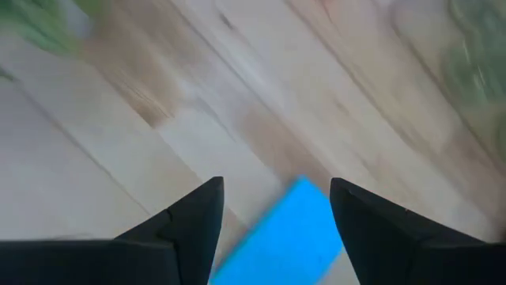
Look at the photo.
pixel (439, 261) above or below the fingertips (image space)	Below
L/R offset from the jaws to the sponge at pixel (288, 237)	Right 1.8 cm
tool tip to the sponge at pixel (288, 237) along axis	6.8 cm
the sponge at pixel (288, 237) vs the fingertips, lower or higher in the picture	Lower
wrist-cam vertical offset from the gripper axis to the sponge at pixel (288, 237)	Down 8.6 cm
